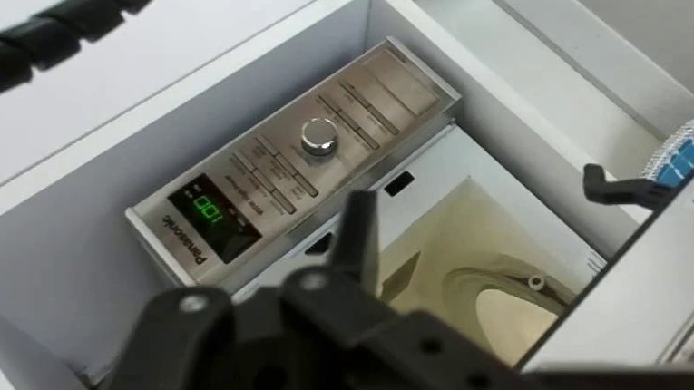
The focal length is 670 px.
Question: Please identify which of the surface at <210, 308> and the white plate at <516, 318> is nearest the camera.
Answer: The surface at <210, 308>.

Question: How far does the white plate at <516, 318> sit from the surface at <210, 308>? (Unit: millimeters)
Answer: 521 mm.

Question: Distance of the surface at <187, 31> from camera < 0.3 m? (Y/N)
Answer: N.

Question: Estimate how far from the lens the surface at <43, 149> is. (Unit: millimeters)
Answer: 508 mm.

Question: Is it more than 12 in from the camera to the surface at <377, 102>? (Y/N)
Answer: Y.

